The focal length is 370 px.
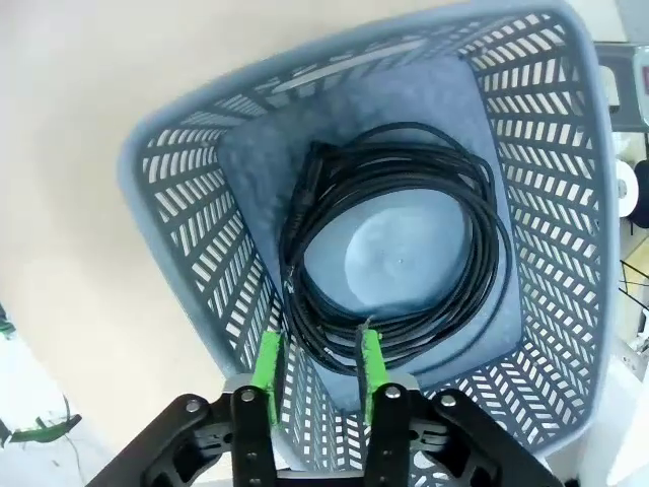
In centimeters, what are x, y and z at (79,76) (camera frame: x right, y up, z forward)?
(-19.3, 13.8, 21.9)

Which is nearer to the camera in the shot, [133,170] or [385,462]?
[385,462]

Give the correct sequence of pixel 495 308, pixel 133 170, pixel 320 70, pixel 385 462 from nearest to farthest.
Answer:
pixel 385 462
pixel 133 170
pixel 320 70
pixel 495 308

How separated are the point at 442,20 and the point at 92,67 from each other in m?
0.253

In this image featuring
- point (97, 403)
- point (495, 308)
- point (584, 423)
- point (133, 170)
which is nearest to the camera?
point (133, 170)

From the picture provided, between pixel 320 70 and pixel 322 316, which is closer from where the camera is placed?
pixel 320 70

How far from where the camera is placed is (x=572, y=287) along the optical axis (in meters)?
0.210

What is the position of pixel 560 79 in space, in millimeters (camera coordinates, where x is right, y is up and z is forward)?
(124, 90, 149)

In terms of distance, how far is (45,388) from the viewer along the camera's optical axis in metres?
0.462

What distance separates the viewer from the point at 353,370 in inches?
12.20

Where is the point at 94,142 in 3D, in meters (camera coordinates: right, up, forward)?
(-0.181, 0.086, 0.240)

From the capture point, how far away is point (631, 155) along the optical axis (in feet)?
3.519

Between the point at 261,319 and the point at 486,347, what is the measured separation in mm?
223

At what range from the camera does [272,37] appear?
0.224 meters

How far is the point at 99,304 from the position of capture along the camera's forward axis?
0.291 m

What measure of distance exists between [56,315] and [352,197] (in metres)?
0.308

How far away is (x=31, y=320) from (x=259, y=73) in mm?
359

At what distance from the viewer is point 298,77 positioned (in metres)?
0.149

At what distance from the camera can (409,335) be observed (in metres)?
0.298

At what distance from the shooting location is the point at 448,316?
292mm

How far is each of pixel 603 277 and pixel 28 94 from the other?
0.446m

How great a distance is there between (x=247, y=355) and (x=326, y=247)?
0.116 m

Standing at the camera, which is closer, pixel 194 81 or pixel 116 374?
pixel 194 81
